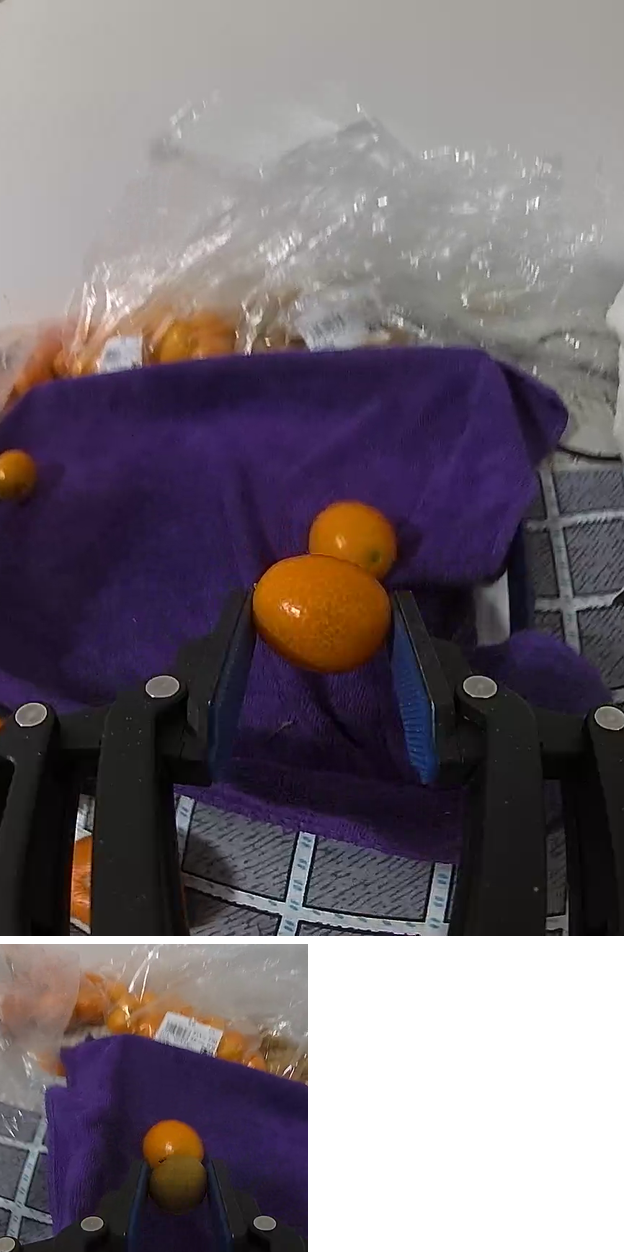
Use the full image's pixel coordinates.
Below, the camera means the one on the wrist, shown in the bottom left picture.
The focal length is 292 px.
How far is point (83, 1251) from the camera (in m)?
0.067
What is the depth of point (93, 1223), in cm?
7.8
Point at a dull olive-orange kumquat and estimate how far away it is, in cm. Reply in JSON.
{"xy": [178, 1183], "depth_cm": 11.2}
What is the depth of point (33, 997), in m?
0.204
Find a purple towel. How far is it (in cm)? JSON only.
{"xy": [276, 1125], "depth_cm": 24.2}
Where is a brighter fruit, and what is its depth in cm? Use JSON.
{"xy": [173, 1144], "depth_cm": 15.6}
